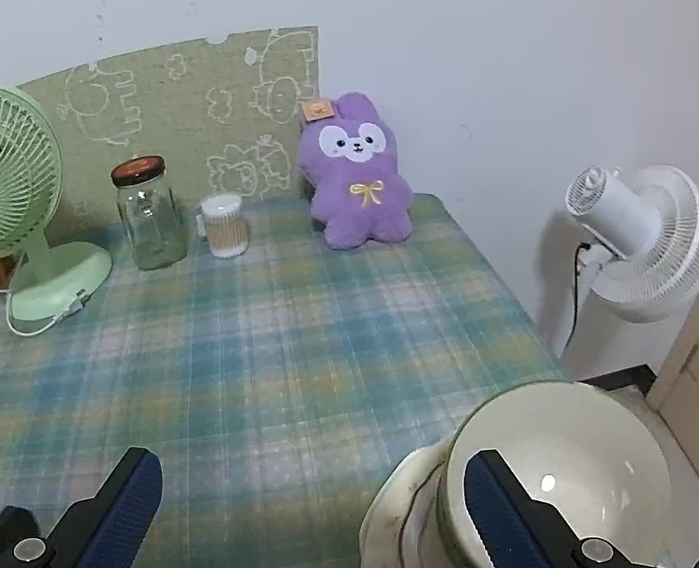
<question>Which one is less deep in the scene, the white fan @ (642, 240) or the desk @ (241, 359)?</question>
<answer>The desk.</answer>
<question>how far away is the bowl @ (560, 478) from the camera in this shot
(in inches) No need to be exact.</question>
<answer>9in.</answer>
<question>What depth does the camera see pixel (141, 91) at, in inches? No need to be exact.</question>
<answer>22in.</answer>
